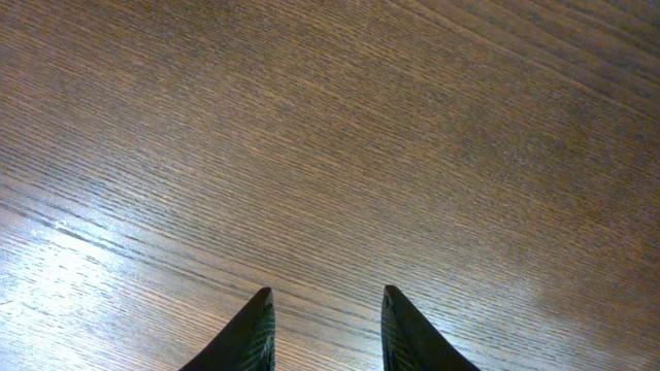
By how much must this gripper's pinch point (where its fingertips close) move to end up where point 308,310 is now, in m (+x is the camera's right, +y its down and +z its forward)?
(-0.011, 0.033, 0.085)

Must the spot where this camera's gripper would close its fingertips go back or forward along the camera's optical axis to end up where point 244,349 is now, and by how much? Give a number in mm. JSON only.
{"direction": "back", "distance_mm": 31}

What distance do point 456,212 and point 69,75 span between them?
197 mm

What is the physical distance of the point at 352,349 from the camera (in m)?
0.184

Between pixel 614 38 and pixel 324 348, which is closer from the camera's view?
pixel 614 38

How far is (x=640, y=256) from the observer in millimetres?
165

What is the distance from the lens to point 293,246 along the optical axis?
17.2cm

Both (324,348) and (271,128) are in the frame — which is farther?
(324,348)

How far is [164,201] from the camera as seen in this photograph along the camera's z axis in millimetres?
170

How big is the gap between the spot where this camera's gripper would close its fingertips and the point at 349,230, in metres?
0.075

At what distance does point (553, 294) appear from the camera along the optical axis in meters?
0.171

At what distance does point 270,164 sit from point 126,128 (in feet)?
0.239

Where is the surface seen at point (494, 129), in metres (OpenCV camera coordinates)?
(0.075, -0.026, 0.154)

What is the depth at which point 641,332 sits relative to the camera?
0.174 metres

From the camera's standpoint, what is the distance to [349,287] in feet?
0.576

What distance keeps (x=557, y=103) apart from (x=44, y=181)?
253 mm

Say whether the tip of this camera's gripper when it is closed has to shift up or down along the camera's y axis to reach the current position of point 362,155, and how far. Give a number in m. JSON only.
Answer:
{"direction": "up", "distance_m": 0.049}

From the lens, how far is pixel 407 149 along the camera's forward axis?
0.158 m

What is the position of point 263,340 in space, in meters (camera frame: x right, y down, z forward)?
(-0.016, 0.037, 0.079)

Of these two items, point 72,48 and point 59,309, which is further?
point 59,309

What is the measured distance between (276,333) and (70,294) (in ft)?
0.385

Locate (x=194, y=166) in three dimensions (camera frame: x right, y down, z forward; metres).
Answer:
(-0.068, -0.010, 0.165)

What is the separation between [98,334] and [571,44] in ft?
0.931

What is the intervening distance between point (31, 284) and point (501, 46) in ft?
0.890

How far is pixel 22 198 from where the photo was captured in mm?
173
